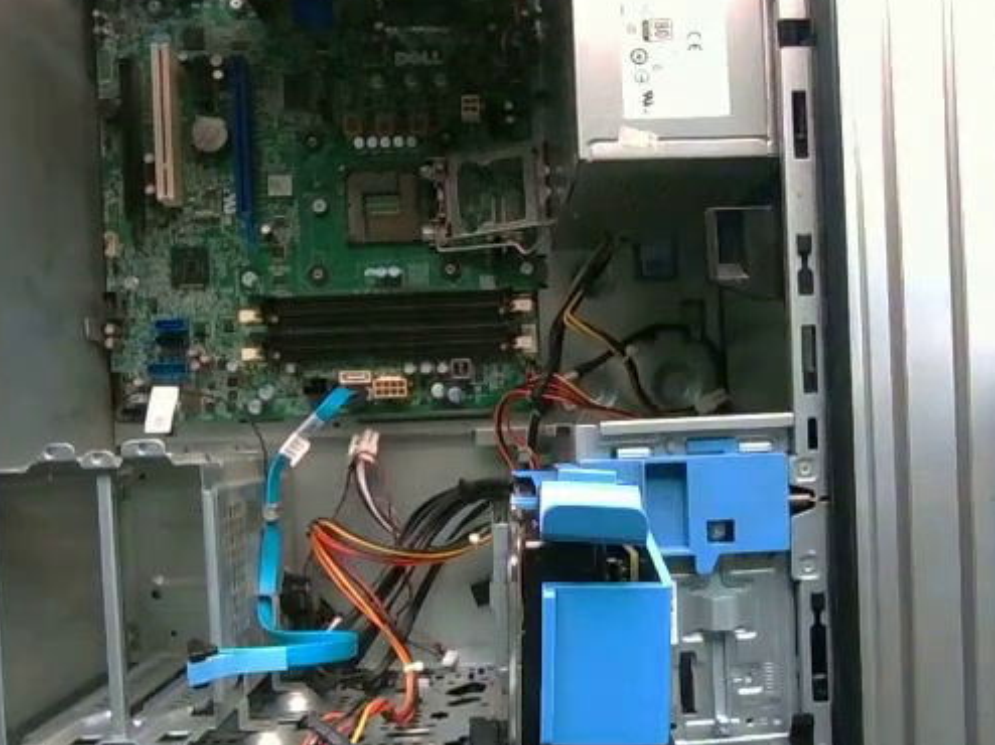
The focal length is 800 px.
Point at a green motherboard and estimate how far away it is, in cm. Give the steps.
Pixel: (327, 206)
Edges: (104, 209), (541, 193)
Size in pixels = √((541 - 104)² + (209 - 193)²) = 437 px
True size ≈ 24.6 cm
Depth = focal length · true size / size in pixels = 800 · 24.6 / 437 = 45.0 cm
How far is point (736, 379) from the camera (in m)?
0.446
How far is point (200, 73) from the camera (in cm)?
44.3
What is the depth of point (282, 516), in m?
0.439
